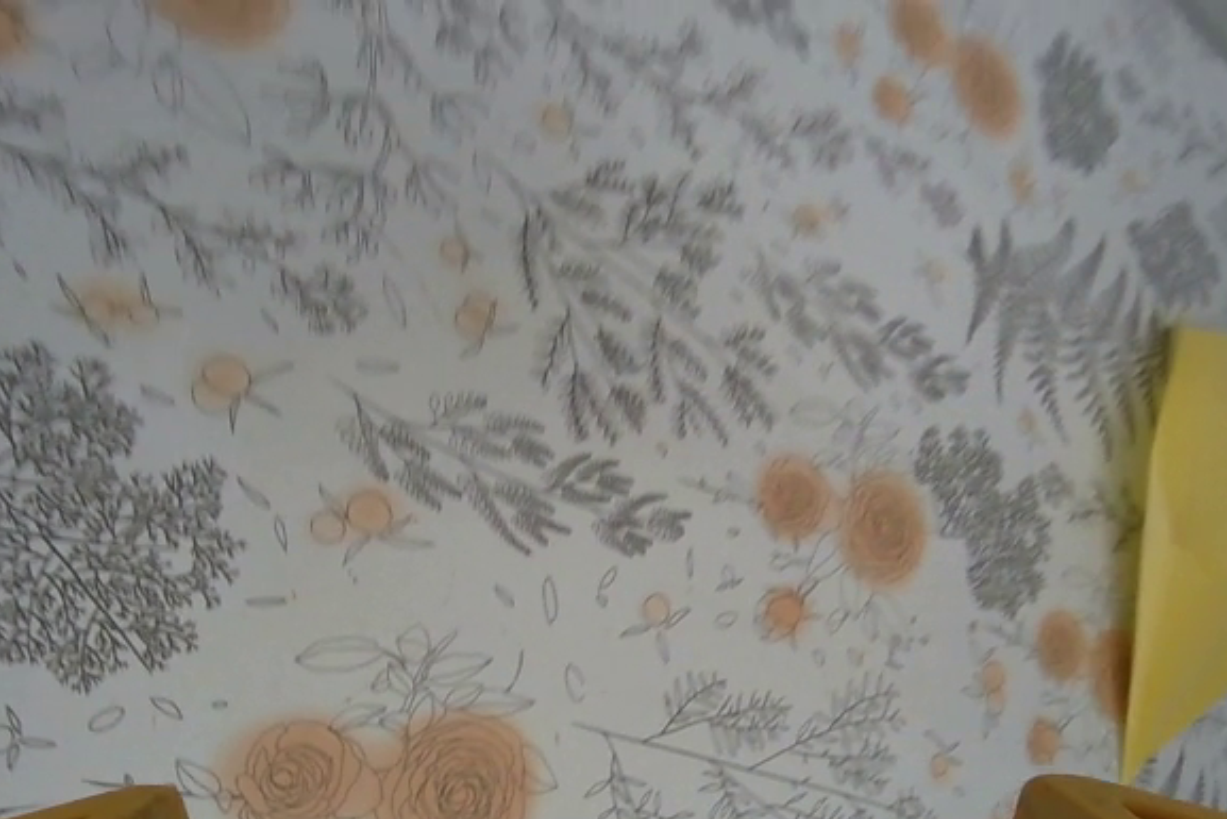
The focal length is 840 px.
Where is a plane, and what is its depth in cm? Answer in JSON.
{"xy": [1198, 554], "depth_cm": 34.7}
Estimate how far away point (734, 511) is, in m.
0.269
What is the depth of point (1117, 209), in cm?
37.6
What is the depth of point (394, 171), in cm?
22.6
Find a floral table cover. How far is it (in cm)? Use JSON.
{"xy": [549, 426], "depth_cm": 24.2}
